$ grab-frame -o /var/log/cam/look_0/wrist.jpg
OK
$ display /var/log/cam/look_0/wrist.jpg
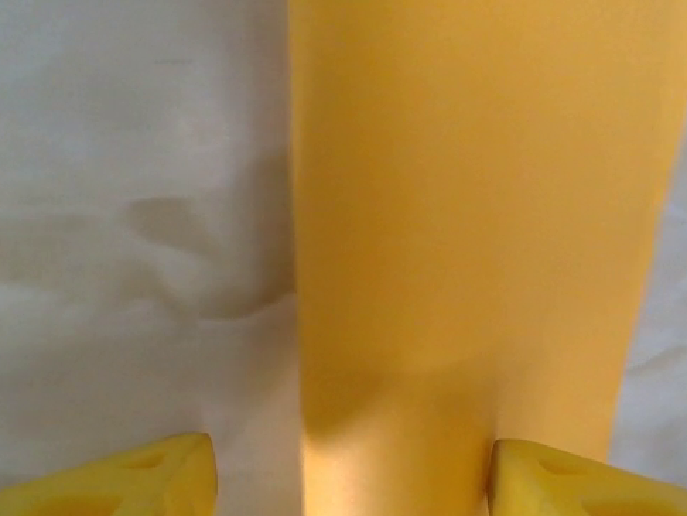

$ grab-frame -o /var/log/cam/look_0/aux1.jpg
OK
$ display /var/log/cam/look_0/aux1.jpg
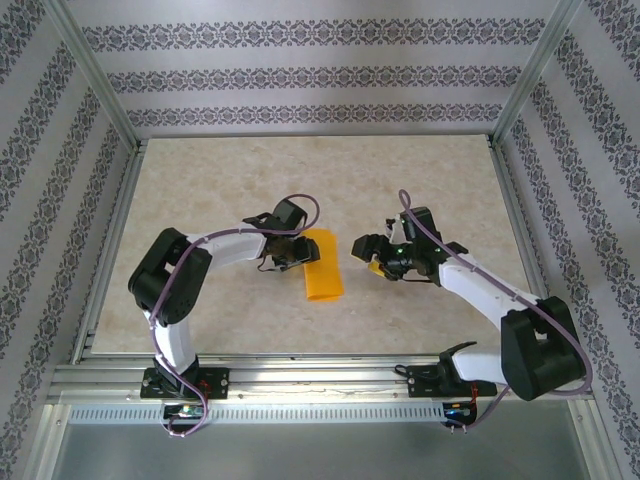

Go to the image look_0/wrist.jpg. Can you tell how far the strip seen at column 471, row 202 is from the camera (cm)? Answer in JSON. {"answer_cm": 10.1}
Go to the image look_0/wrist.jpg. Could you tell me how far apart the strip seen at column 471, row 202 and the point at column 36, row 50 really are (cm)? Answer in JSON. {"answer_cm": 7.1}
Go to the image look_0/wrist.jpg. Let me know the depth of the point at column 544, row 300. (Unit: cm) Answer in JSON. {"answer_cm": 11.6}
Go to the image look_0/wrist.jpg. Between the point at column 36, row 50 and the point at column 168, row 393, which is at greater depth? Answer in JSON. {"answer": "point at column 168, row 393"}
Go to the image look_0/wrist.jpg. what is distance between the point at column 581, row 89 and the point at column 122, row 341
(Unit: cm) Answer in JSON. {"answer_cm": 9.3}
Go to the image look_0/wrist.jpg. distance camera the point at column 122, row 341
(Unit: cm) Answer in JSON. {"answer_cm": 8.3}
